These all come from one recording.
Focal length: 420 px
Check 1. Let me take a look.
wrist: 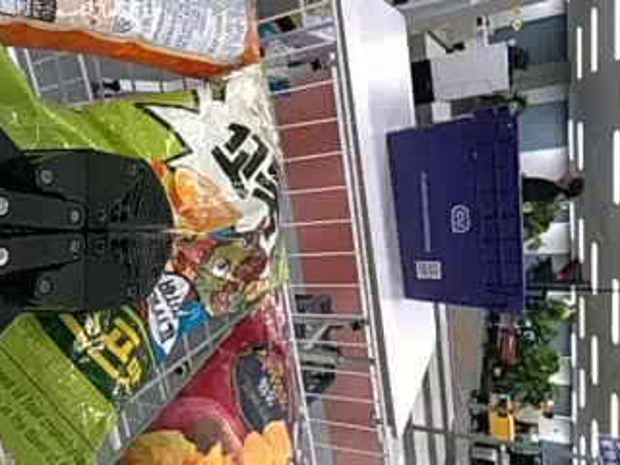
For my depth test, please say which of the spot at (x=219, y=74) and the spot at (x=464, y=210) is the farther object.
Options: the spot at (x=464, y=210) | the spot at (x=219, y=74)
the spot at (x=464, y=210)
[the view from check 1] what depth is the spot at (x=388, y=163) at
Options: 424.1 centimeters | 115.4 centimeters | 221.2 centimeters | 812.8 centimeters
115.4 centimeters
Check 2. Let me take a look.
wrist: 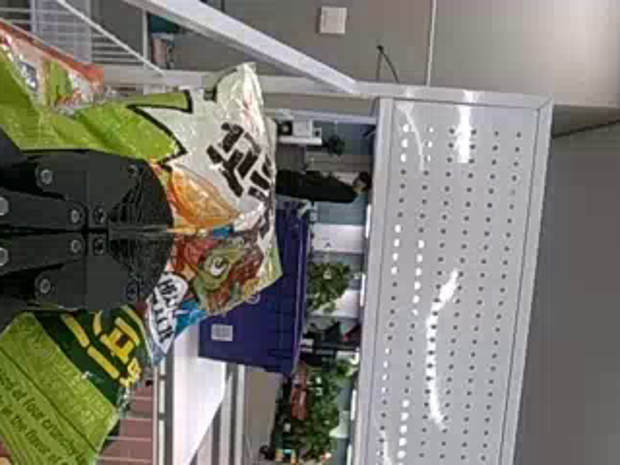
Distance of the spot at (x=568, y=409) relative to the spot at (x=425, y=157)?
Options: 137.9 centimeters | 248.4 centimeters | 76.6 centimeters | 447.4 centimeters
248.4 centimeters
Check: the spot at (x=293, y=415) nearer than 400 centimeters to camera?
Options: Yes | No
No
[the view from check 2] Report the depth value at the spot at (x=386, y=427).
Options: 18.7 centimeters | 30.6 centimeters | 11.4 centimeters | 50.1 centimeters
50.1 centimeters
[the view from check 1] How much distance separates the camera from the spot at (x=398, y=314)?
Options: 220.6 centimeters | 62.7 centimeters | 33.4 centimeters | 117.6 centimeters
117.6 centimeters
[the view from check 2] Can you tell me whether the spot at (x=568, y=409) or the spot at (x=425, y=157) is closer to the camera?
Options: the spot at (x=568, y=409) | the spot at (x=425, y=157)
the spot at (x=425, y=157)
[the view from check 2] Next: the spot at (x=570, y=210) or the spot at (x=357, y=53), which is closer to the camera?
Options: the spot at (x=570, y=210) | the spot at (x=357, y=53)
the spot at (x=357, y=53)
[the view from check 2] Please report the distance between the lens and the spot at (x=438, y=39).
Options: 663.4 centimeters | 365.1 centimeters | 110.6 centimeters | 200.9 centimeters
200.9 centimeters
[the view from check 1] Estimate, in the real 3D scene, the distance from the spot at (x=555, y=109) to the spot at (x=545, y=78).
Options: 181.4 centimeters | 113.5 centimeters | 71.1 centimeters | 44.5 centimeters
71.1 centimeters
